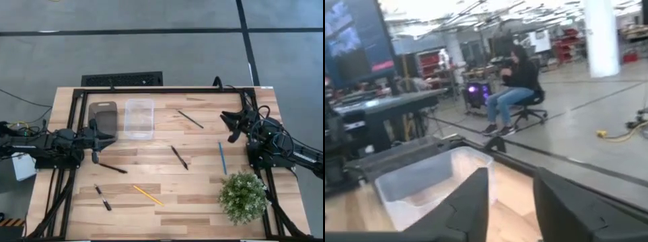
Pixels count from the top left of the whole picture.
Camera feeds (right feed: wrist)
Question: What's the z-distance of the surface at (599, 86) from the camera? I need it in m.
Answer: The surface at (599, 86) is at a depth of 5.327m.

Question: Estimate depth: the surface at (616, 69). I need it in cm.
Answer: The surface at (616, 69) has a depth from the camera of 524.7cm.

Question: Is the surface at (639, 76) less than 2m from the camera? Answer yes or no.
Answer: no

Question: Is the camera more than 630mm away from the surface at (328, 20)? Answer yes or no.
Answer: yes

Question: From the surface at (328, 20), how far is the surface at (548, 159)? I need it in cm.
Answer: A straight line from the surface at (328, 20) to the surface at (548, 159) would be 225.7cm long.

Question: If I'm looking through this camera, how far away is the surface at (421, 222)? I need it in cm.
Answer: The surface at (421, 222) is at a depth of 6.3cm.

